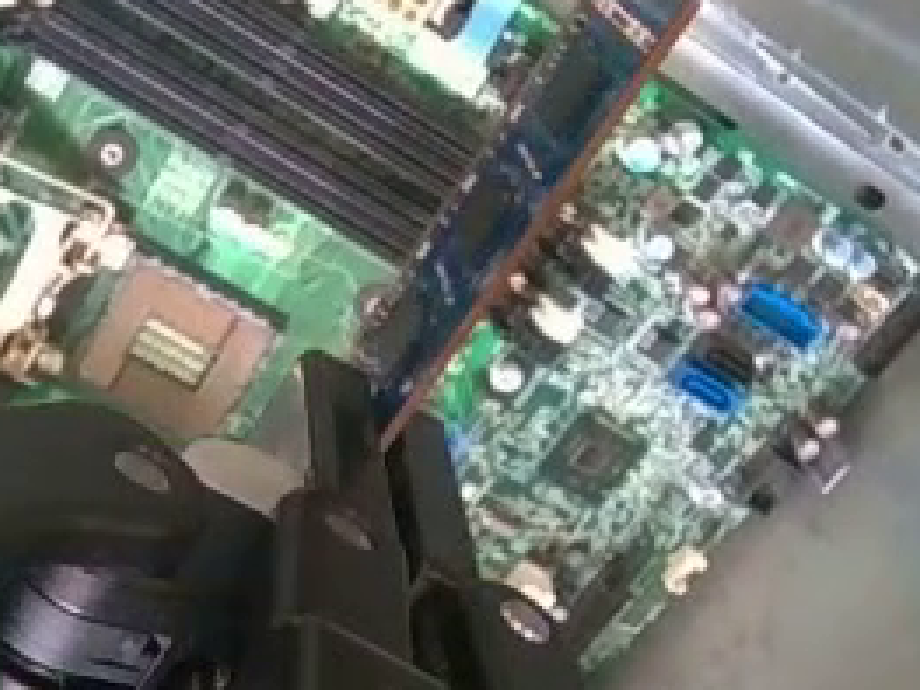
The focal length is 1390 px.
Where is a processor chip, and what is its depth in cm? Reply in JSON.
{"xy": [176, 352], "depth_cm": 35.4}
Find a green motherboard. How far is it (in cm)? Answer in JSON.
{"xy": [159, 232], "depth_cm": 34.0}
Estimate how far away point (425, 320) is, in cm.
15.2
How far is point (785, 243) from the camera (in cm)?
33.7
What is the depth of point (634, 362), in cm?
35.5
